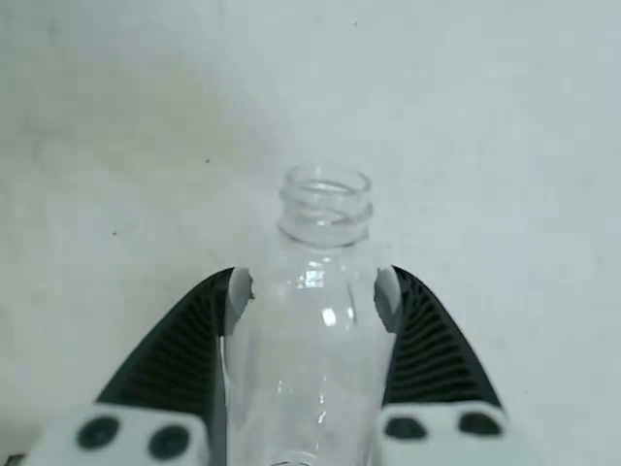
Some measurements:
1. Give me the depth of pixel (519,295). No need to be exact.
201 mm
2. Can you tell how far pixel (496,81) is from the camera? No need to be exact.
174 mm
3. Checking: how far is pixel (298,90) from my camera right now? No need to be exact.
171 mm
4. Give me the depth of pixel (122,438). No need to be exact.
70 mm
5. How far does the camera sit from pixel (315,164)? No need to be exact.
176 mm
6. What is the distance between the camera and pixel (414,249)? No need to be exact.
194 mm
